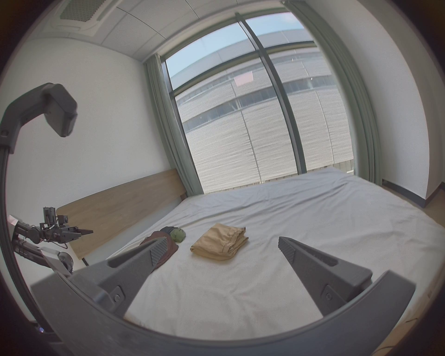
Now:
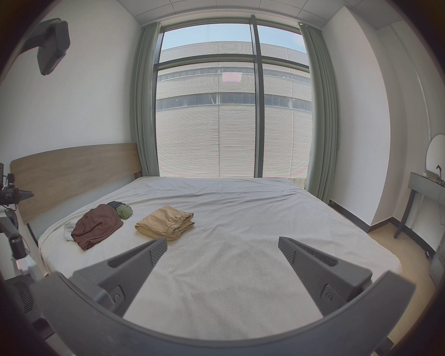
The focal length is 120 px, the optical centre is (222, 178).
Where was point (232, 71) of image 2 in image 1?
[242, 73]
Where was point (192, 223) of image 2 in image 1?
[246, 238]
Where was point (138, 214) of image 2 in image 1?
[191, 235]
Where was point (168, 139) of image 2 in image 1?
[203, 157]
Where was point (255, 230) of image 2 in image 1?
[313, 235]
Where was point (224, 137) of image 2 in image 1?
[256, 138]
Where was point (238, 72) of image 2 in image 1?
[248, 72]
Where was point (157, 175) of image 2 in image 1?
[201, 193]
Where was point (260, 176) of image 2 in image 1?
[304, 170]
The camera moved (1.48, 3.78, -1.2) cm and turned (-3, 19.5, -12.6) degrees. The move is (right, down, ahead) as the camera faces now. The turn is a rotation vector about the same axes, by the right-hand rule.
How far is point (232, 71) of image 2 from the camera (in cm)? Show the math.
Same point in image 1: (242, 73)
Lens distortion: too large to triangulate
Estimated depth ≈ 128.6 cm
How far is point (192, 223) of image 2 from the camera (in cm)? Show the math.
Same point in image 1: (246, 238)
Lens distortion: too large to triangulate
Estimated depth ≈ 56.8 cm
